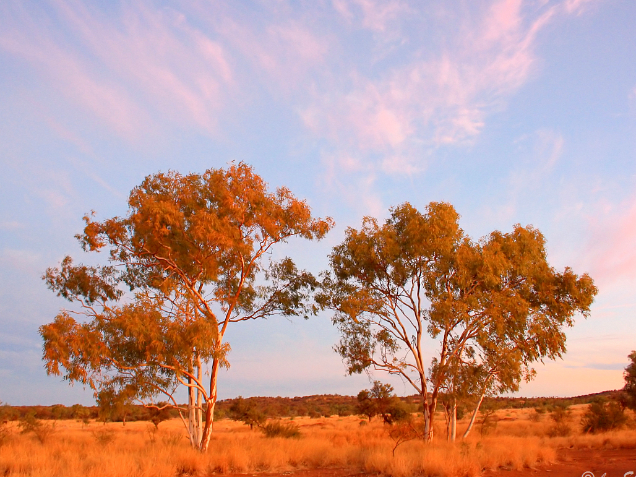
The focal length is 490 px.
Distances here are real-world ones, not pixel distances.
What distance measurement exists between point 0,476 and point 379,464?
384 inches

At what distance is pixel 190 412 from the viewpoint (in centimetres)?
1571

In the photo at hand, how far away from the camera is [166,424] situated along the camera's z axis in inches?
2064

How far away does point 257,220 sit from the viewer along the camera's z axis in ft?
55.8

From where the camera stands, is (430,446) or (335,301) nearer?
(430,446)

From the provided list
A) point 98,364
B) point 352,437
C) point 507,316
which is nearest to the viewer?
point 98,364

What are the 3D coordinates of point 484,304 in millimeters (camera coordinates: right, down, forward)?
(5591, 2217, 16663)

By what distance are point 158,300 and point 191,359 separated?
2328 mm

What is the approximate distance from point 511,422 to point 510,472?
26.7 m

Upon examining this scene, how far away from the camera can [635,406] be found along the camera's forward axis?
94.0 feet

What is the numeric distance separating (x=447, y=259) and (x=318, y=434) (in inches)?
602

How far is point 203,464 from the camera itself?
13876 mm

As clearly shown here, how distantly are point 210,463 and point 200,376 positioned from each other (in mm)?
2659

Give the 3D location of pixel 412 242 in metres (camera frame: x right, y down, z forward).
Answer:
(3.35, 0.14, 17.57)

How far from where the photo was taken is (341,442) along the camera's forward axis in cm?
2098

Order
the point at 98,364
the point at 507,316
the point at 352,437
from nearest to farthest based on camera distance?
the point at 98,364 < the point at 507,316 < the point at 352,437

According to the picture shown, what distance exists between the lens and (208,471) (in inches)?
550

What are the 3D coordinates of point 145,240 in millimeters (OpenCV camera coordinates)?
(-5815, 68, 16361)

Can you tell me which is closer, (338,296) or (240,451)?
(240,451)

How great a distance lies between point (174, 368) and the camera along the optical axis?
48.5 ft

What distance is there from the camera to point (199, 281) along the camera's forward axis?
1737 cm

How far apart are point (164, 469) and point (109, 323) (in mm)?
4464

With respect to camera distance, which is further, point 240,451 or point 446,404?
point 446,404
